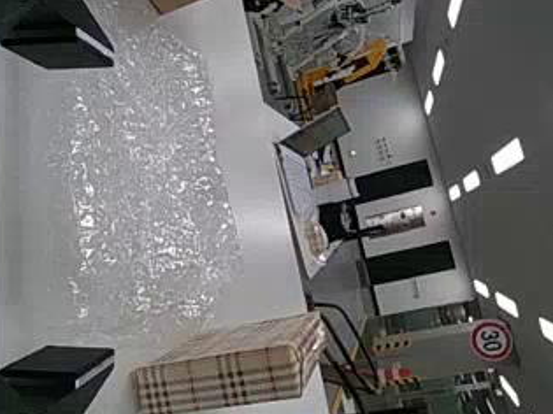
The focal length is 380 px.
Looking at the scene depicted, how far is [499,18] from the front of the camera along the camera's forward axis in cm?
403.3

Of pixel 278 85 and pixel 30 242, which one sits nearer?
pixel 30 242

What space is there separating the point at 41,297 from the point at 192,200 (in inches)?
7.02

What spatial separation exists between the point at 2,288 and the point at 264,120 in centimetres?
61.8

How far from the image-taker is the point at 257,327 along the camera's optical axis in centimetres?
29.6

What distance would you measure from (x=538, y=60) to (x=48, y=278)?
445.7cm

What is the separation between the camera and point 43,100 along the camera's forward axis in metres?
0.23

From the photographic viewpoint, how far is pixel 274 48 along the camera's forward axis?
4.95 metres

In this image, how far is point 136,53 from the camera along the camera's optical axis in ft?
1.12

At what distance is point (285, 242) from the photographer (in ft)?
2.20

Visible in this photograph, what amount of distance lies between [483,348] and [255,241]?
4.78m

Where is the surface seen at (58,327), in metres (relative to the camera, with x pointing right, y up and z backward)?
(-0.114, -0.063, -0.206)

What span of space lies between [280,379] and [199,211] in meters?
0.20

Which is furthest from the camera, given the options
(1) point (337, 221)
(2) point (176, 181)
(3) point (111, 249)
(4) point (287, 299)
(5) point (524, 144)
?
(5) point (524, 144)

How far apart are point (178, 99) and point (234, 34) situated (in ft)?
1.24

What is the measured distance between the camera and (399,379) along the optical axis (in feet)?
14.78

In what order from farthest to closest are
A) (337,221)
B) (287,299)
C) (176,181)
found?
(337,221)
(287,299)
(176,181)

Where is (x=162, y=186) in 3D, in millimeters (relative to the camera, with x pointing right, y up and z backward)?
(-95, 17, -323)

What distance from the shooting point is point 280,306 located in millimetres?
561

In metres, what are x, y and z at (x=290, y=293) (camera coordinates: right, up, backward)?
(0.024, -0.142, -0.624)

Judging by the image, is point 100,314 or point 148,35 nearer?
point 100,314

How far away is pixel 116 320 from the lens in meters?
0.24

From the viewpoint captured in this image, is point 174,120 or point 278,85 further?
point 278,85
